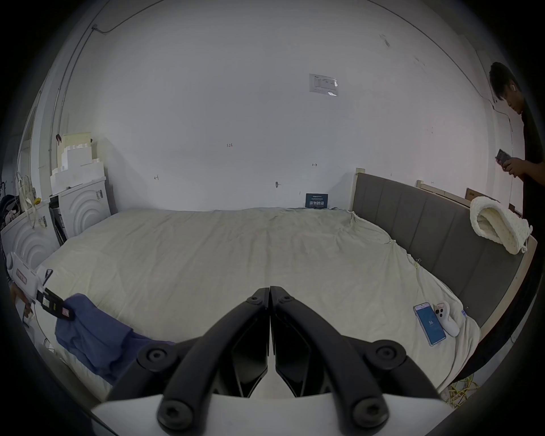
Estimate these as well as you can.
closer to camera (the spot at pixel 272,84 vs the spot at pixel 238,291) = spot at pixel 238,291
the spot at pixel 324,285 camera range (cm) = 46.3
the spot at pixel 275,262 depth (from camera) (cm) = 57.6
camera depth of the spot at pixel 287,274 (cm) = 51.7
